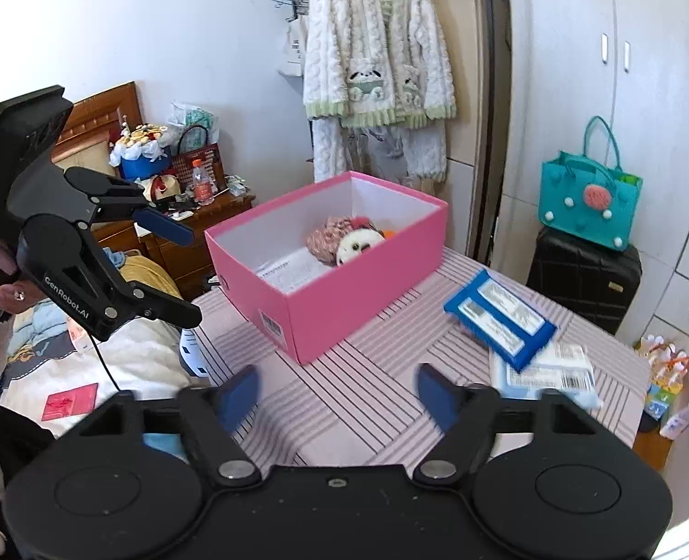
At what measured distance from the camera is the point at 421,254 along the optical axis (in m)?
0.467

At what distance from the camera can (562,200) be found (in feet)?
2.634

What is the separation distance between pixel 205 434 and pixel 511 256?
52.71 inches

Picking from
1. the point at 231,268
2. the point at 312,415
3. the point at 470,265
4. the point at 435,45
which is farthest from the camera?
the point at 435,45

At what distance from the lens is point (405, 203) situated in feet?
1.718

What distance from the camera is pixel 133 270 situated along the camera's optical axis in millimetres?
994

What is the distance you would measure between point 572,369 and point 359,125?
958 millimetres

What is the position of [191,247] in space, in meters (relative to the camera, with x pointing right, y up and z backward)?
(-0.568, 0.127, -1.175)

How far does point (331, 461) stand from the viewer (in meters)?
0.290

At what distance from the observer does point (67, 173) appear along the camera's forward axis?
181 mm

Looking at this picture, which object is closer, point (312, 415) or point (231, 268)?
point (312, 415)

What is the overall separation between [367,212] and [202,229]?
79.8 cm

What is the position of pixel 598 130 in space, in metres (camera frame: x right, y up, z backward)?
(0.770, 0.463, -0.747)

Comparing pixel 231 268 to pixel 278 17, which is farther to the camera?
pixel 278 17

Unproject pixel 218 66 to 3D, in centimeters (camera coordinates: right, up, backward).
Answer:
(-54.6, 94.5, -121.2)

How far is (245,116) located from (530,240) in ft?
4.342

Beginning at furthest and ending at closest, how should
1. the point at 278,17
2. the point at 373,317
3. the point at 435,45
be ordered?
the point at 278,17, the point at 435,45, the point at 373,317

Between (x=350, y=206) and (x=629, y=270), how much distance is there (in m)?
0.794

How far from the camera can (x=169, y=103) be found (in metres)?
1.167

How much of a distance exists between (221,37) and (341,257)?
1337 mm

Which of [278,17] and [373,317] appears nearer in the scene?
[373,317]

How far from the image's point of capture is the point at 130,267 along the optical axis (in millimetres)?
1003

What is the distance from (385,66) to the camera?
95.0 cm
